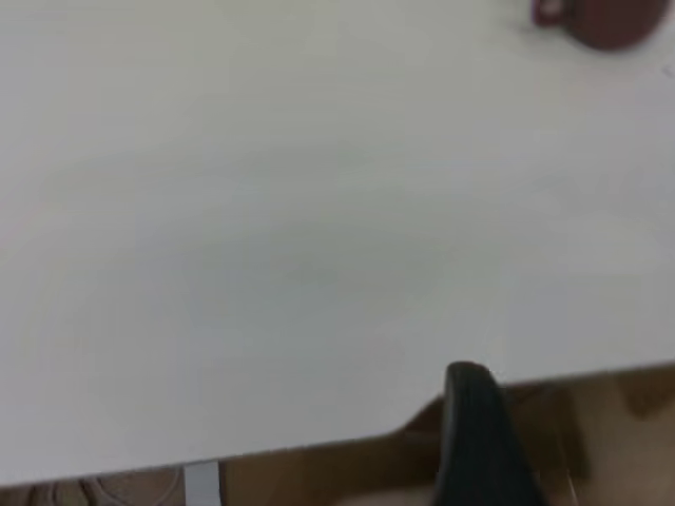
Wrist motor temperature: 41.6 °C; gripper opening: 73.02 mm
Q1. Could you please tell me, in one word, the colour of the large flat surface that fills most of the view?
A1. White

Q2. Compute the depth of point <572, 394> in camera coordinates.
A2. I'd estimate 136.2 centimeters.

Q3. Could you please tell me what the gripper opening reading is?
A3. The gripper opening reading is 73.02 mm.

Q4. Point <54, 81> — depth?
A4. Maybe 56.9 centimeters.

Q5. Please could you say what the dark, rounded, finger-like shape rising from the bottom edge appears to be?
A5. Probably a gripper finger

Q6. Looking at this photo, what's the depth of the red cup @ <605, 18>?
A6. It's about 55.5 centimeters away.

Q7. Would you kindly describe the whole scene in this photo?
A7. The photo is a blurry view looking down at a large, pale, flat surface with a dark reddish object at its upper right. Below the surface's near edge there is a brownish area, with a patterned patch at the lower left. A dark, rounded finger-like shape, probably part of the gripper, pokes up from the bottom edge.

